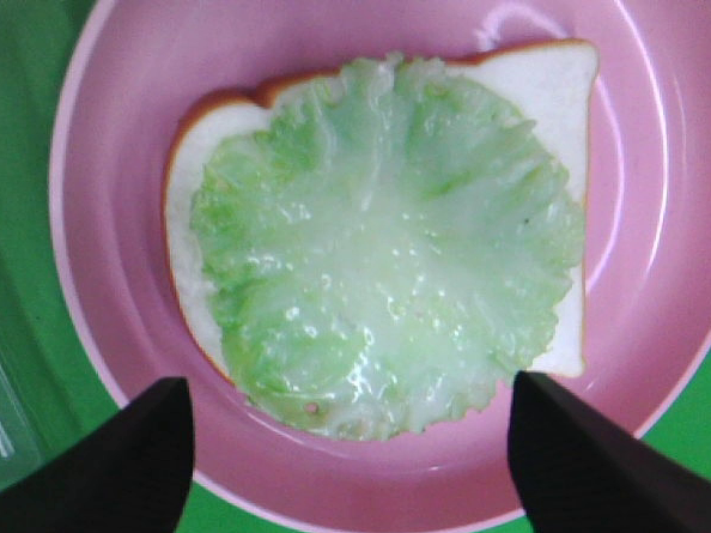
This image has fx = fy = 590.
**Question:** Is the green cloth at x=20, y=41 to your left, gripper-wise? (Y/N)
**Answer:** Y

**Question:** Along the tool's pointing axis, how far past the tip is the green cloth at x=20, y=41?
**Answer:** 7.8 cm

